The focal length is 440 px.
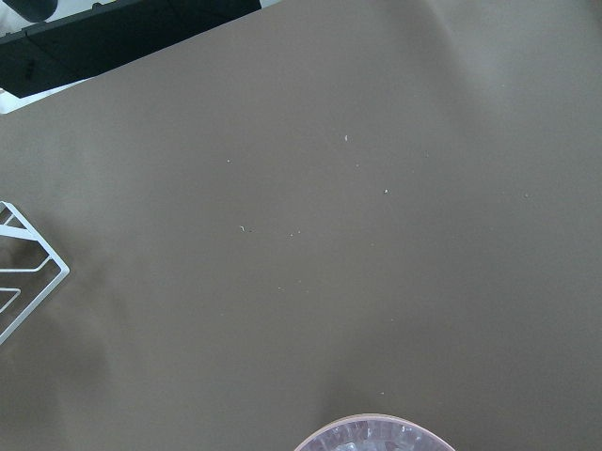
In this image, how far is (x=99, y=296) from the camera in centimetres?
53.6

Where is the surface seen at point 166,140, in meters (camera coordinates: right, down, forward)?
(-0.171, -0.111, 0.554)

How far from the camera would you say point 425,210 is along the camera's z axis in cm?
50.1

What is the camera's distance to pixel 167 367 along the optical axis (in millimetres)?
513

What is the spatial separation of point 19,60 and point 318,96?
40.6 cm

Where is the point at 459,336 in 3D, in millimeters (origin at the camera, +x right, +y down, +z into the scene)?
(173, 119, 478)

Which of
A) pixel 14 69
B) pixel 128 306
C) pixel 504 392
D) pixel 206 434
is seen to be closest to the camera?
pixel 504 392

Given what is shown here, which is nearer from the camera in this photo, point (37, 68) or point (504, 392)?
point (504, 392)

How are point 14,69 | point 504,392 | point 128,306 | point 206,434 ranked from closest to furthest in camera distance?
point 504,392
point 206,434
point 128,306
point 14,69

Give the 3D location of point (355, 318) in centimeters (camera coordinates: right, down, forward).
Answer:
(6.1, 10.2, 49.4)

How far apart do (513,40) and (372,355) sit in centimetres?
40.4

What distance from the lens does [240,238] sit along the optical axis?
524mm

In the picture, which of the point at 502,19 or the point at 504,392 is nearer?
the point at 504,392

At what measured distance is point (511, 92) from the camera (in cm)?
50.8

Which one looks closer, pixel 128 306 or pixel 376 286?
pixel 376 286

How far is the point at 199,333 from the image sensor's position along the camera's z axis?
514 millimetres

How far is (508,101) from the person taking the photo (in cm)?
50.7

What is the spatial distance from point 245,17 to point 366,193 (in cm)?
28.0

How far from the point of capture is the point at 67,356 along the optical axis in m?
0.530

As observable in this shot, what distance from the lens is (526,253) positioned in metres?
0.481

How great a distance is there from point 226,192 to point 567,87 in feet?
1.364

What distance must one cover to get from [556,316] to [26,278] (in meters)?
0.625

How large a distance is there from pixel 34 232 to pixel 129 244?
0.410ft
